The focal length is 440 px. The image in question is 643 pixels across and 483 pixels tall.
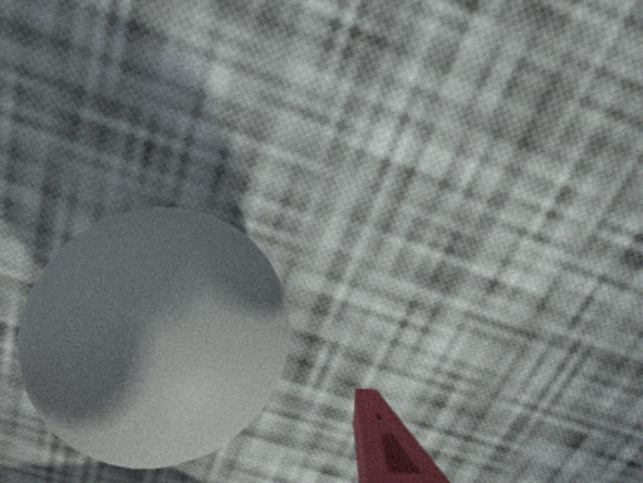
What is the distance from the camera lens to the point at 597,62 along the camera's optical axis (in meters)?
0.118

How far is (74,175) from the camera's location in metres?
0.130

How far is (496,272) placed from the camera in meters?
0.140

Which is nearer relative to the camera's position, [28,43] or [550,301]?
[28,43]

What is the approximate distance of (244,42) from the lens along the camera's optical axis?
0.383 ft

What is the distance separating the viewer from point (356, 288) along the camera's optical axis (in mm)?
142

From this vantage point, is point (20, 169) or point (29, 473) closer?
point (20, 169)

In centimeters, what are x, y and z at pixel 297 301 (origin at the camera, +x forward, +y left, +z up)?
(14.4, 0.8, -2.0)

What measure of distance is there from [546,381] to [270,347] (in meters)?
0.110

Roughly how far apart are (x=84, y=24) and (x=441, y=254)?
0.119 meters

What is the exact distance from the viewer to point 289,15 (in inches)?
4.51

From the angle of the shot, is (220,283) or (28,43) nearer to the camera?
(220,283)

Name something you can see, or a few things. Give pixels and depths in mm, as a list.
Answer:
- ball [153,337]: 82 mm

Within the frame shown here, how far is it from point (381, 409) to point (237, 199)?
7.6 centimetres

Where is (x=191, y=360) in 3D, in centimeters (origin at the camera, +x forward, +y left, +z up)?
(8.5, 2.5, -2.3)

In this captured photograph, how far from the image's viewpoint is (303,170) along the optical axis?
129mm

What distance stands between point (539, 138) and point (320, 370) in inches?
3.98

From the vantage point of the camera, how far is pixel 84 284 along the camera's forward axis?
85mm
